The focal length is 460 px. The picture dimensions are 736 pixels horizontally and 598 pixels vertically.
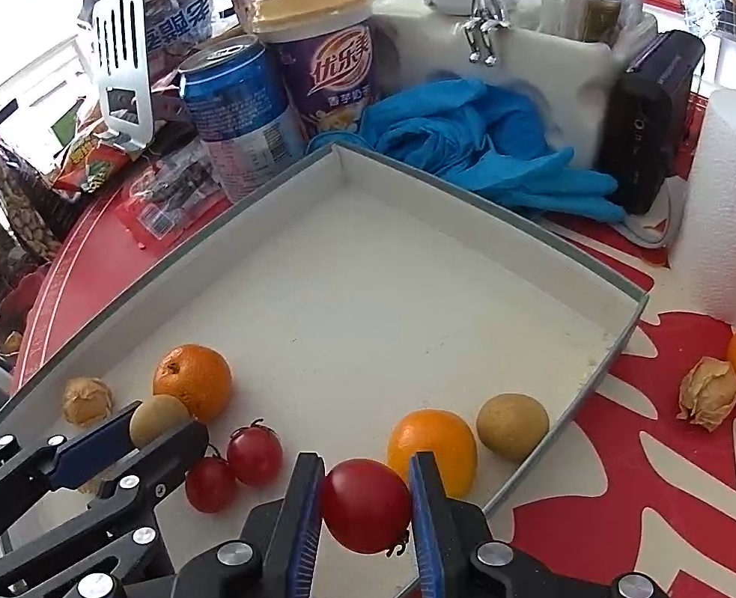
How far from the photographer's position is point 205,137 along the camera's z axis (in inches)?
10.56

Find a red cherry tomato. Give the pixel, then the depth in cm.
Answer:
[366, 506], 10.4 cm

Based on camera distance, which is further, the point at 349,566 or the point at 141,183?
the point at 141,183

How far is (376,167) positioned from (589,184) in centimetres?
12.2

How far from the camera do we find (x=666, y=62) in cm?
20.3

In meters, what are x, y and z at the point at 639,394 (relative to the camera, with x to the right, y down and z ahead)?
(0.119, 0.039, 0.175)

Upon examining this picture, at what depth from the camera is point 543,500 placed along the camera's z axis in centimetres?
15.6

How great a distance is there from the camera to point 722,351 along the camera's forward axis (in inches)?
6.99

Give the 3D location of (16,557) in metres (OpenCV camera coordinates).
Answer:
(-0.099, 0.069, 0.086)

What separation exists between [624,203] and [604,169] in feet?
0.075

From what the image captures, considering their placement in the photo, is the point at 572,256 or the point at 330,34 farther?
the point at 330,34

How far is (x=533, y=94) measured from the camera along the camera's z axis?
9.31 inches

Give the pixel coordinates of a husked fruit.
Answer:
(708, 394)

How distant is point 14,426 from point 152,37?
0.352 metres

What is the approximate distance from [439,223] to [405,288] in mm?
46

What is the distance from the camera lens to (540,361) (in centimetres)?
19.4

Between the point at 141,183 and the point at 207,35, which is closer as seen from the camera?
the point at 141,183

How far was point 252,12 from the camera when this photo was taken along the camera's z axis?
0.816 ft

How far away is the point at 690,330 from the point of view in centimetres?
18.9
